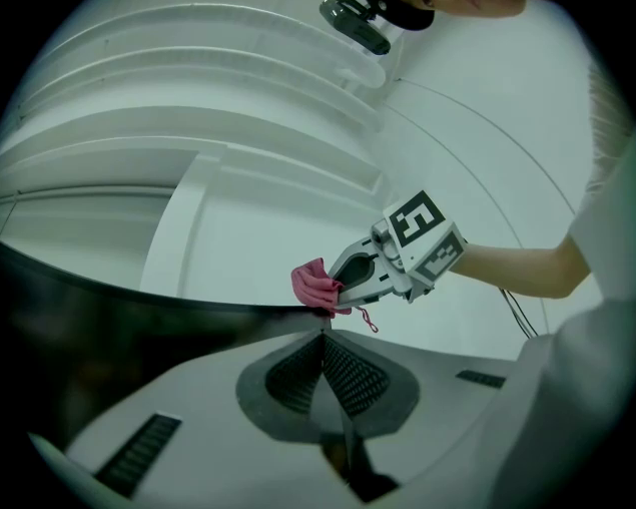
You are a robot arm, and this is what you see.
What is the direct line distance between the cloth at (315, 287) and pixel (223, 213)? (in meters) Round it. Return JSON. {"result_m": 0.37}
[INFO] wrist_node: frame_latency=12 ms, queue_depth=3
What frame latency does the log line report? The log line reports a frame latency of 12 ms.
Looking at this photo, is the cloth at (315, 287) farther from the camera than pixel (413, 208)? Return JSON. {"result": true}
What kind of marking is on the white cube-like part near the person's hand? Black-and-white square fiducial markers
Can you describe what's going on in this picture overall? This is a wide fisheye view of a mostly white room, with a pale gripper in the foreground and a dark surface on the left. A person's arm reaches in from the right beside a second device carrying black-and-white markers, and a pink fabric item is held near the middle. Part of another dark device and some skin can be seen at the top edge.
What distance is pixel (323, 184) from the camera at? (in meters) Round it. Return JSON. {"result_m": 0.70}
What is the direct line distance between pixel (323, 184) and pixel (257, 247)? (in meters) Round it. Return JSON. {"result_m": 0.48}
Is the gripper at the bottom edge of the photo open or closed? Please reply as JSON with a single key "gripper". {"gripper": "closed"}
